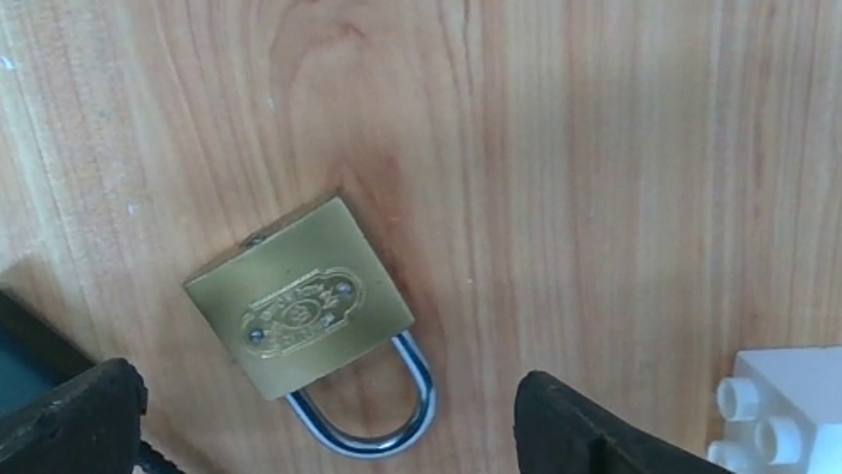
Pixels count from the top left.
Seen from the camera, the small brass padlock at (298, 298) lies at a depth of 15.1 centimetres.
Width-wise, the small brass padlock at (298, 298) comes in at 3.8 centimetres.
